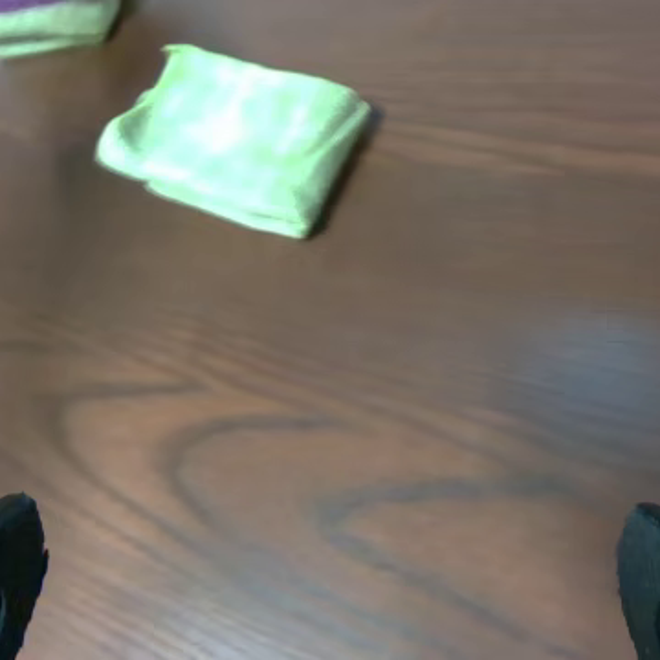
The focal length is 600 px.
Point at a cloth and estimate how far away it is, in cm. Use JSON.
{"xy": [233, 138], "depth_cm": 38.7}
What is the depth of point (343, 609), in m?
0.26
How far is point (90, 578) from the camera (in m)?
0.31
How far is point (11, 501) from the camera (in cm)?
9.1
